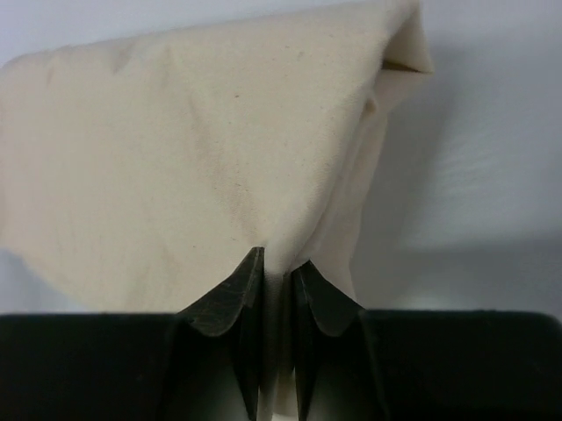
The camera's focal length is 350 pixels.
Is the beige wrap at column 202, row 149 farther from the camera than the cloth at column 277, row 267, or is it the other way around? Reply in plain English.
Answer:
I'd go with the beige wrap.
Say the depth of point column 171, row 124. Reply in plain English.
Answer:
Its depth is about 7.9 inches.
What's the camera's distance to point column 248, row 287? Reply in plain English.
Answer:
That's 3.9 inches.
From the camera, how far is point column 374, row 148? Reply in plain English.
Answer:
6.6 inches or so.
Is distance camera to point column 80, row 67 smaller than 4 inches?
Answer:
Nope
